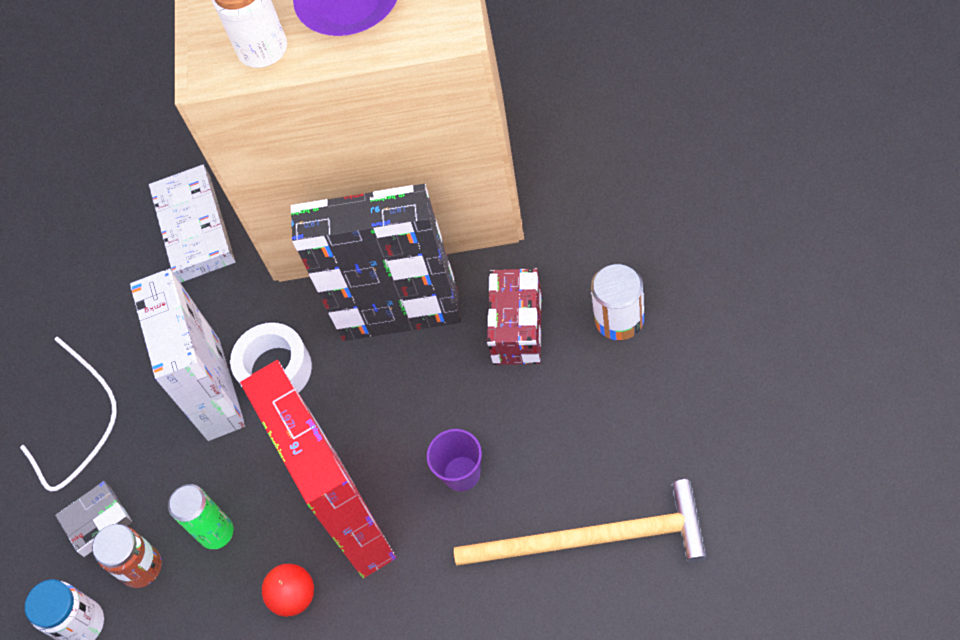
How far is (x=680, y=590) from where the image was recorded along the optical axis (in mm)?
1733

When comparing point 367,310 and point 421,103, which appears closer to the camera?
point 421,103

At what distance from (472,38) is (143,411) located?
2.587 ft

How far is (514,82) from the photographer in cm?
216.2

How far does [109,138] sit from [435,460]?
0.87 meters

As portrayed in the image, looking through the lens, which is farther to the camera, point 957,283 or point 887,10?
point 887,10

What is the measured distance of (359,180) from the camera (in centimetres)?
182.2

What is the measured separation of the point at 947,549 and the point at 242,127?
1.09 metres

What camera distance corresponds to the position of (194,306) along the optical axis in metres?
1.89

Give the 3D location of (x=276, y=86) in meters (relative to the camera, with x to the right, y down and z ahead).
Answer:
(-0.258, -0.296, 1.627)

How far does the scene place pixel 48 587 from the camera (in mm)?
1730

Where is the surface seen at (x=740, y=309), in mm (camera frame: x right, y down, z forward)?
(389, -16, 1913)

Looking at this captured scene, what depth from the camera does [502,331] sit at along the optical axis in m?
1.86

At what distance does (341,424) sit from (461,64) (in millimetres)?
588

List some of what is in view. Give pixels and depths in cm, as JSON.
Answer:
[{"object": "jar", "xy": [126, 555], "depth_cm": 174.3}, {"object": "cup", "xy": [455, 459], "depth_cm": 185.8}]

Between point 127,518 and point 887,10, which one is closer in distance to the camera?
point 127,518

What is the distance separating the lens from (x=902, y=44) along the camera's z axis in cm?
209.5

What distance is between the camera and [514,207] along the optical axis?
6.348 ft
